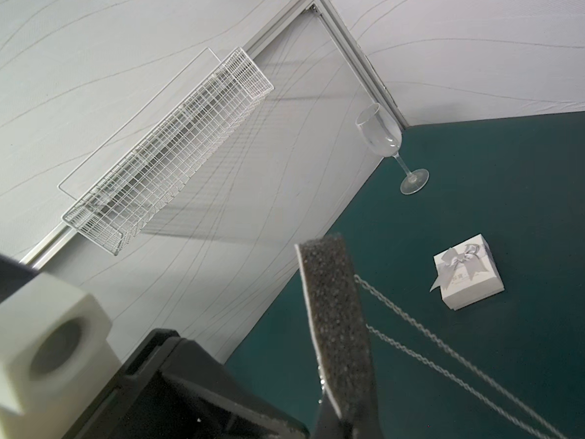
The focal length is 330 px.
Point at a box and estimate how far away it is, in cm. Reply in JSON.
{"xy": [470, 279], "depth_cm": 43.7}
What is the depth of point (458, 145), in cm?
70.8
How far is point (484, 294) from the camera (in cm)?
43.6
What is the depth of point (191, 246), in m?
0.693
